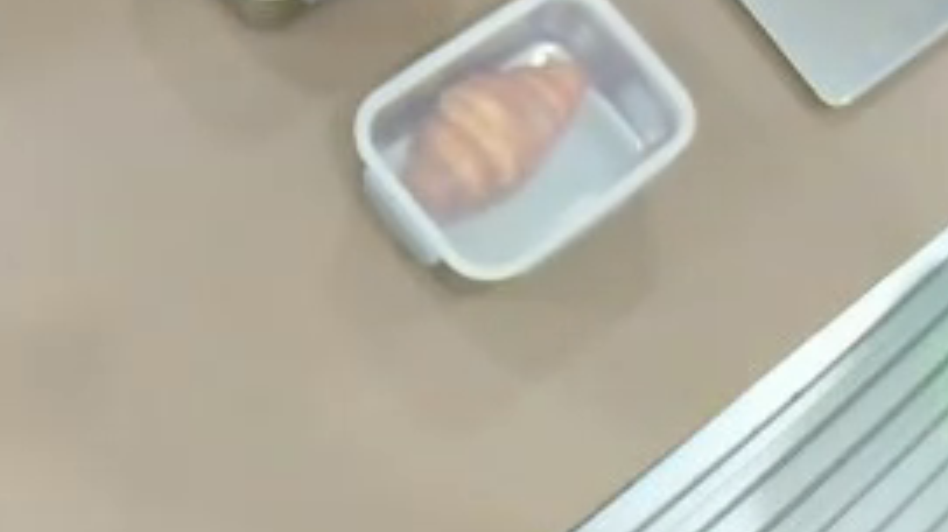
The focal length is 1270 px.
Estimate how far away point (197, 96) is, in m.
0.77
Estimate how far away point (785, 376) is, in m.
0.90
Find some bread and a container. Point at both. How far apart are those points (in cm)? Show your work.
Bread: at (491, 131), depth ≈ 73.5 cm
Container: at (631, 124), depth ≈ 78.0 cm
Gap across the image ≈ 9.9 cm
Depth gap = 78.0 − 73.5 = 4.5 cm
Straight-line distance = √(gap across the image² + depth gap²) = √(9.9² + 4.5²) = 10.9 cm
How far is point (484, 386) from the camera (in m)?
0.74
